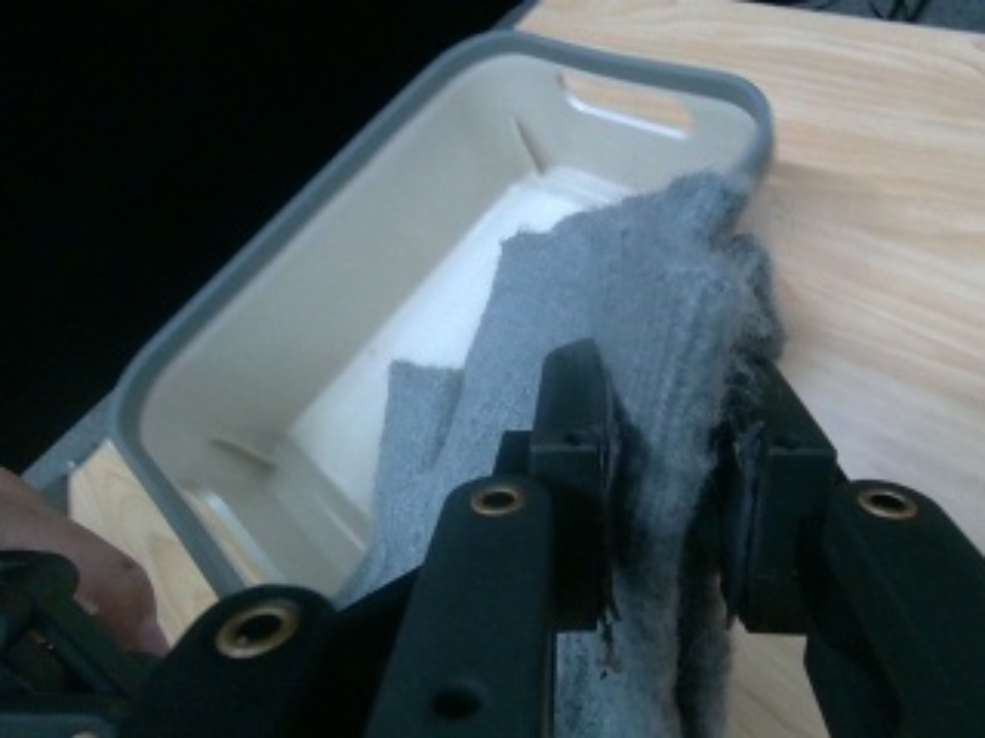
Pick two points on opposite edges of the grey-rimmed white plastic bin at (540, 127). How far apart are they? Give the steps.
True size: about 27.3 cm
Opposite edges: (176, 529), (653, 63)
Size in pixels = sqrt((653 - 176)^2 + (529 - 63)^2) = 667 px
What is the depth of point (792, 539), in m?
0.08
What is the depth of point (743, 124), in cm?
27.1
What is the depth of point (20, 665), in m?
0.07
